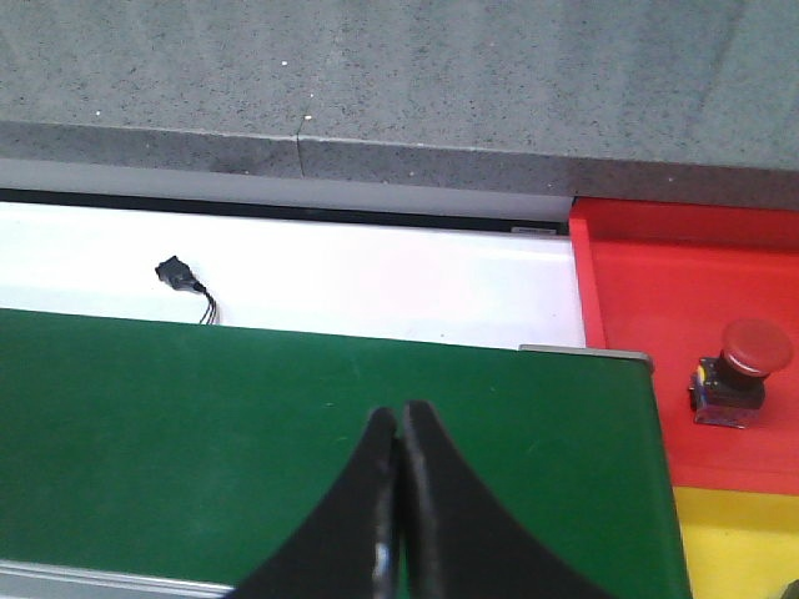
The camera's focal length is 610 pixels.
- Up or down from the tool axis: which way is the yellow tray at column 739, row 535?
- down
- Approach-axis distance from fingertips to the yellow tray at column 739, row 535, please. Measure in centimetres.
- approx. 18.2 centimetres
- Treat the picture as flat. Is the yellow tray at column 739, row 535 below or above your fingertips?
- below
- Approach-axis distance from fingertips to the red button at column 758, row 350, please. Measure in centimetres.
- approx. 22.0 centimetres
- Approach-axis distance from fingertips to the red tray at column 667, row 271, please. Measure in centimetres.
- approx. 36.5 centimetres
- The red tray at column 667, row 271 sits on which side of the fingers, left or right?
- right
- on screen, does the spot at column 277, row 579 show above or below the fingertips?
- below
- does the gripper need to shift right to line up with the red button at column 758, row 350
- yes
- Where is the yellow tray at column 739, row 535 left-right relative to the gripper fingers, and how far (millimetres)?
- right: 197 millimetres
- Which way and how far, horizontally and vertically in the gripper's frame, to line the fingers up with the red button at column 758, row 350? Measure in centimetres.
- right: 20.8 centimetres / down: 8.9 centimetres
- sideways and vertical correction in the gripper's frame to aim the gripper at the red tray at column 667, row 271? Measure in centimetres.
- right: 21.7 centimetres / down: 9.2 centimetres
